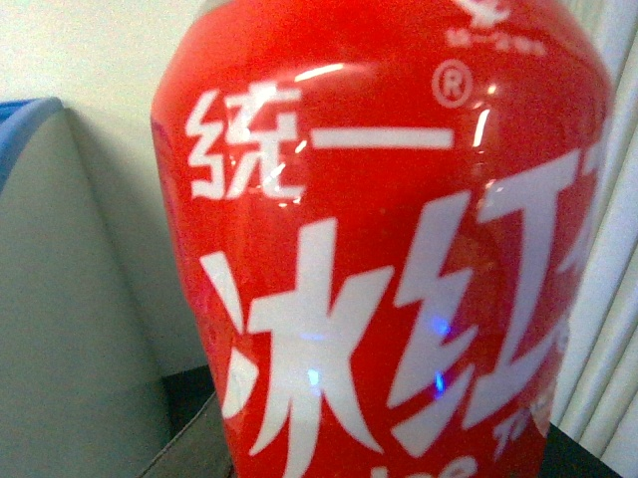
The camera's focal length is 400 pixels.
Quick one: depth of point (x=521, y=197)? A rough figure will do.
Roughly 7 centimetres from the viewpoint.
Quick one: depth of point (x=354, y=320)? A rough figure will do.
Roughly 6 centimetres from the viewpoint.
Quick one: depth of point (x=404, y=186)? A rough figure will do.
Roughly 6 centimetres from the viewpoint.
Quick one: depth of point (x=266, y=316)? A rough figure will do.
Roughly 7 centimetres from the viewpoint.
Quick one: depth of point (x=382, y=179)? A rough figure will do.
Roughly 6 centimetres from the viewpoint.
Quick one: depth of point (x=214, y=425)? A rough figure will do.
Roughly 7 centimetres from the viewpoint.
